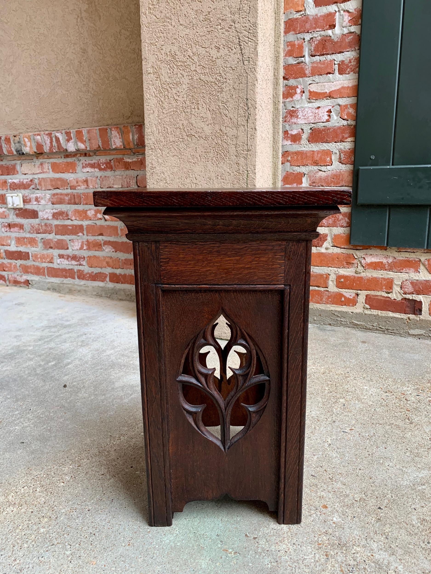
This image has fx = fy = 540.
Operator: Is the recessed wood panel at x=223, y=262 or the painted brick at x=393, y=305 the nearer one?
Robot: the recessed wood panel
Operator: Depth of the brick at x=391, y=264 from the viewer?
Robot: 1.72m
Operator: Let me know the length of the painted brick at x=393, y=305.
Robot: 0.18m
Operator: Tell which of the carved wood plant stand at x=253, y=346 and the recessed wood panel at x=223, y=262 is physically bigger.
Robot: the carved wood plant stand
